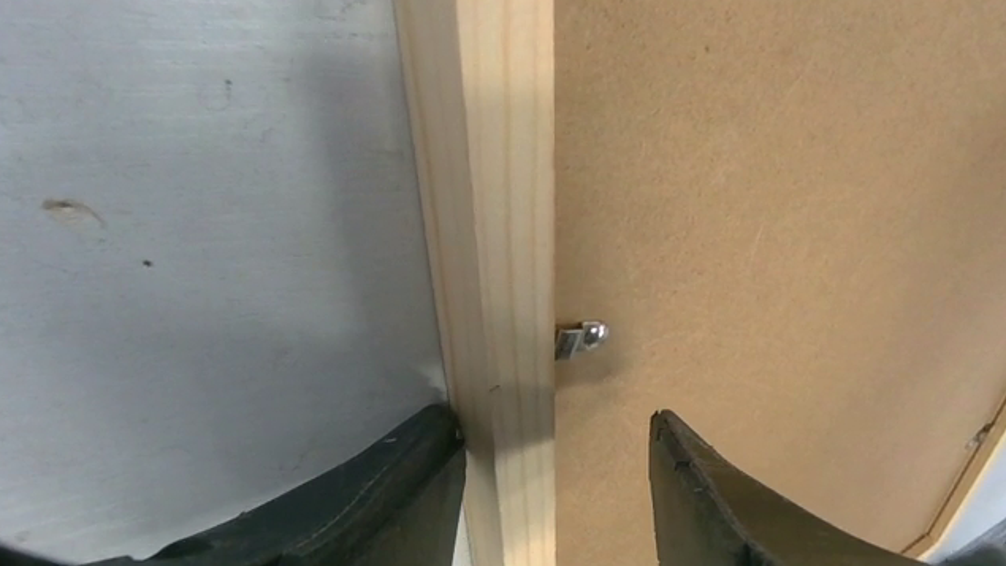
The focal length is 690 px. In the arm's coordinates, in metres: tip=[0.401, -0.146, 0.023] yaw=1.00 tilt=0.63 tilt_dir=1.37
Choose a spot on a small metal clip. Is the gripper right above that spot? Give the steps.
Small metal clip: at (580, 338)
Going straight down, the gripper lands at: (550, 421)
Offset right in the image: about 0.012 m
Offset up in the image: about 0.013 m
Image right, in the arm's axes = (cos(yaw), sin(yaw)) = (cos(1.00), sin(1.00)) = (0.540, 0.841)
Image up, in the arm's axes = (-sin(yaw), cos(yaw)) = (-0.841, 0.540)
Move = offset right * image right + offset up * image up = 0.012 * (0.540, 0.841) + 0.013 * (-0.841, 0.540) = (-0.004, 0.017) m
Goal = tip + move = (0.401, -0.146) + (-0.004, 0.017) = (0.397, -0.129) m
Distance to move = sqrt((-0.004)^2 + 0.017^2) = 0.017 m
Lined up (within 0.02 m)? 0.017 < 0.02, so yes
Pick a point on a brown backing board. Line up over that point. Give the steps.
Brown backing board: at (851, 124)
Going straight down, the gripper lands at: (550, 421)
Offset right in the image: about 0.092 m
Offset up in the image: about 0.044 m
Image right, in the arm's axes = (cos(yaw), sin(yaw)) = (cos(1.00), sin(1.00)) = (0.540, 0.841)
Image up, in the arm's axes = (-sin(yaw), cos(yaw)) = (-0.841, 0.540)
Move = offset right * image right + offset up * image up = 0.092 * (0.540, 0.841) + 0.044 * (-0.841, 0.540) = (0.013, 0.101) m
Goal = tip + move = (0.401, -0.146) + (0.013, 0.101) = (0.414, -0.045) m
Distance to move = sqrt(0.013^2 + 0.101^2) = 0.102 m
Lined up before moving (within 0.02 m)? 0.102 >= 0.02, so no
